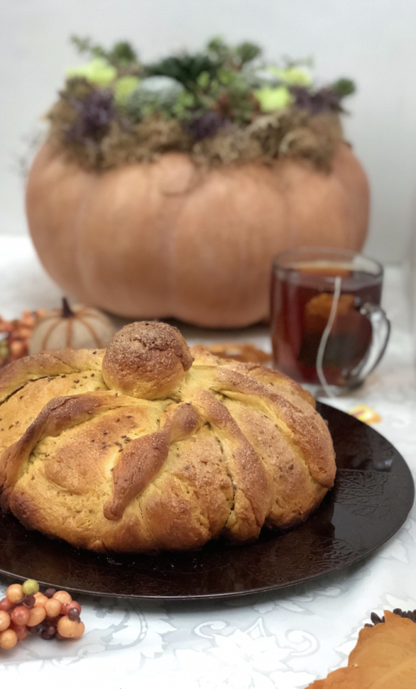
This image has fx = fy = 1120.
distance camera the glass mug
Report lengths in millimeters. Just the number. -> 927
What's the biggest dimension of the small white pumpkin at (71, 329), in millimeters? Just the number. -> 67
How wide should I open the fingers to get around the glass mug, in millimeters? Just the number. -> 122
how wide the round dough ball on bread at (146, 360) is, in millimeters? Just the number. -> 56
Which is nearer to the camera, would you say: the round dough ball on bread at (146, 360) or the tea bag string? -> round dough ball on bread
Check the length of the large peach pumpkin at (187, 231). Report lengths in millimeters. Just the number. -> 309
